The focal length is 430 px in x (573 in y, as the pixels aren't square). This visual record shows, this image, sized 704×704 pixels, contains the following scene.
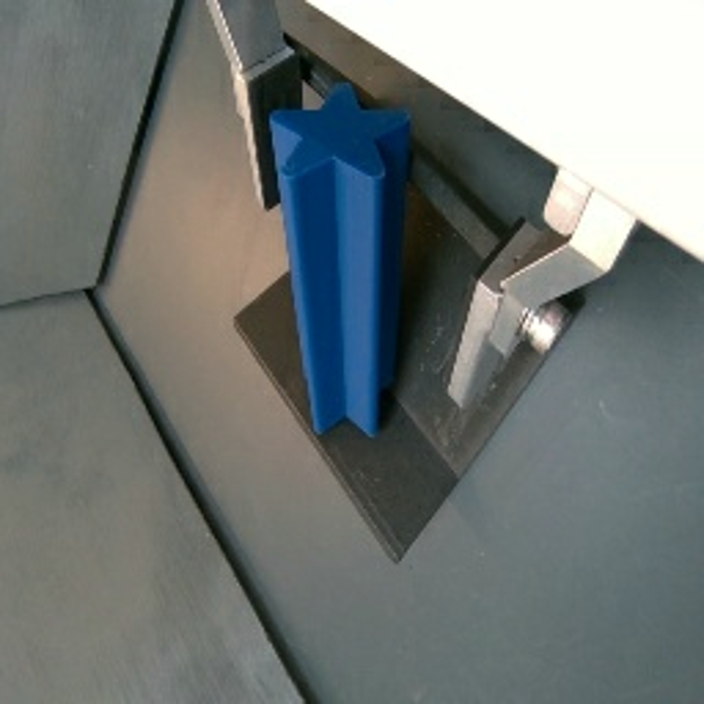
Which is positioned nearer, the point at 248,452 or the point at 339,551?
the point at 339,551

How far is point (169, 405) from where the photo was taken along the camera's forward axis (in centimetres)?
31.7

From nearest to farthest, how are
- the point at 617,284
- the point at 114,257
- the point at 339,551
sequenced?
1. the point at 617,284
2. the point at 339,551
3. the point at 114,257

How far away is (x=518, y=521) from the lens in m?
0.188

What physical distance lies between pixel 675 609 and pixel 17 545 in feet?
1.208

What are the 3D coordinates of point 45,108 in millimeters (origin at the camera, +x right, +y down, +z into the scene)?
(-203, -124, 289)

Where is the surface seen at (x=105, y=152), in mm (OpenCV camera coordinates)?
(-170, -107, 304)

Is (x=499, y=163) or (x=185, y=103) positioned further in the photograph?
(x=185, y=103)

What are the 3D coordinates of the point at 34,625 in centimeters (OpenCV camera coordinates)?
(-19.6, 13.0, 27.0)

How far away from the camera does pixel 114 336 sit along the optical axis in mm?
351

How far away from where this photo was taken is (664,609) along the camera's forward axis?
162 millimetres

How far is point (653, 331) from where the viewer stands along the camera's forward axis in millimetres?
157

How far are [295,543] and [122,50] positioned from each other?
262mm

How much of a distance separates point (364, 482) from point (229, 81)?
7.73 inches

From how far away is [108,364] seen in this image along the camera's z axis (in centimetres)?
33.6

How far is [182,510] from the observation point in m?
0.294

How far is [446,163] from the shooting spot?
0.193 metres

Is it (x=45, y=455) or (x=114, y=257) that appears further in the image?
(x=114, y=257)

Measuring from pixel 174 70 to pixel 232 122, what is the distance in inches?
2.47

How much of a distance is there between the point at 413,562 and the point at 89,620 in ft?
0.689

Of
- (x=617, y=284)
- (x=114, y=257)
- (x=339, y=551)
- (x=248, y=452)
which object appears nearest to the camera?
(x=617, y=284)

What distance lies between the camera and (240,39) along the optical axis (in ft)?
0.432

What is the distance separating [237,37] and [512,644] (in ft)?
0.703
